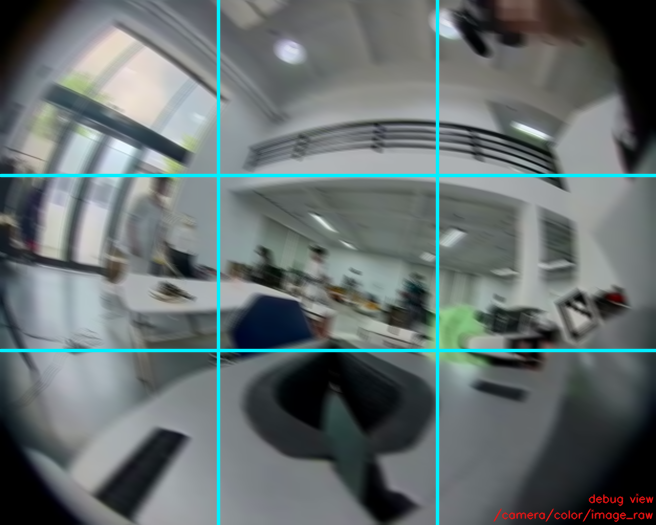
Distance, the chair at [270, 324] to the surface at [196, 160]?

3.70 m

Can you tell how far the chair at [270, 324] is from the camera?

0.79 m

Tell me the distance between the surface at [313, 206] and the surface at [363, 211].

1.43 m

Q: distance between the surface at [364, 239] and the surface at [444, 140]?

3.87 m

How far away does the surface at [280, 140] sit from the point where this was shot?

3.00 m

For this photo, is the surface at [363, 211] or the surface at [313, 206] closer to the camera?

the surface at [363, 211]

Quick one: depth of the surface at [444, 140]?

1.66 m

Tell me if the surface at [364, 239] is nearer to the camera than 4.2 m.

no

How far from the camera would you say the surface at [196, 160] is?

2.32 m

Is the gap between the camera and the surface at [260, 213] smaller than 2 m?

no

